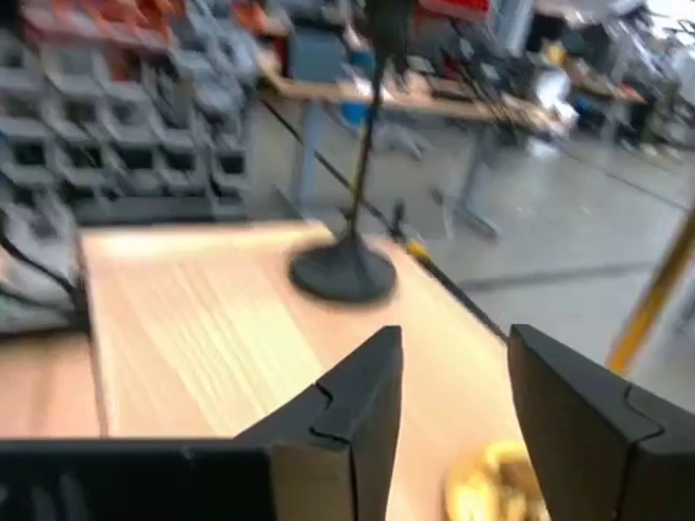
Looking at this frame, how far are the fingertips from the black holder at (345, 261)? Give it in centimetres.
18.1 centimetres

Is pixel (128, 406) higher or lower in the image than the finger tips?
lower

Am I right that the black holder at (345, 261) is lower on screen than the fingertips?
no

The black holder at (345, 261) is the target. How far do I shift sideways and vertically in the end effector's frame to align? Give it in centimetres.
left 4.9 centimetres; down 4.2 centimetres

